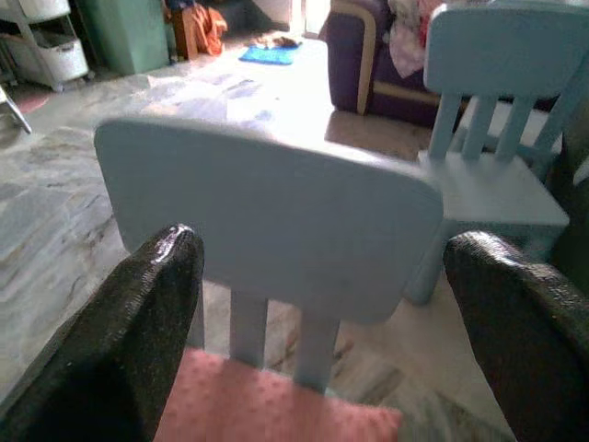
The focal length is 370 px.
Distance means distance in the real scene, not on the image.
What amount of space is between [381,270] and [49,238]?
1187 mm

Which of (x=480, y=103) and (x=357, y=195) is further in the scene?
(x=480, y=103)

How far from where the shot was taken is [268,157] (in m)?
0.333

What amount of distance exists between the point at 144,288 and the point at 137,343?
0.010 metres

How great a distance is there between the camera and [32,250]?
3.720 feet

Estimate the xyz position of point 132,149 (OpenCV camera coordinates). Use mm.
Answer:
(-164, -69, 373)

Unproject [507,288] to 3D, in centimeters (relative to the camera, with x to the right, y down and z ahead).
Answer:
(4.3, 1.4, 7.6)

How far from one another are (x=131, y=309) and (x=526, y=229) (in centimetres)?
94.4

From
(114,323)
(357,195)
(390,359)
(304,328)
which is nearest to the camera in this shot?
(114,323)

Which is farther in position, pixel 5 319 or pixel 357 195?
pixel 5 319

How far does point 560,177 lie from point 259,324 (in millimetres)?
983

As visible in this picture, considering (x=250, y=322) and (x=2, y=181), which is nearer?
(x=250, y=322)

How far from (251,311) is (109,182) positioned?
0.215 m

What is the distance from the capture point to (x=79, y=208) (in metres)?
1.284

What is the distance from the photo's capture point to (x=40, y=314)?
96.7cm

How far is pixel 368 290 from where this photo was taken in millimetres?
376

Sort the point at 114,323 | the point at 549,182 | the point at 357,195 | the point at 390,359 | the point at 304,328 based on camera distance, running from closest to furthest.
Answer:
the point at 114,323
the point at 357,195
the point at 304,328
the point at 390,359
the point at 549,182

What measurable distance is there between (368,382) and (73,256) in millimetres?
913

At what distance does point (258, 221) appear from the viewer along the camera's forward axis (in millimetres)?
368

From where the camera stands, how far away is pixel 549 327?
0.065 meters

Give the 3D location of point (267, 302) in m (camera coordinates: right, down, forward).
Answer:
(-0.034, 0.098, 0.437)

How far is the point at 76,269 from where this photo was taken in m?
1.079

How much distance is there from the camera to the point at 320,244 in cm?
36.2
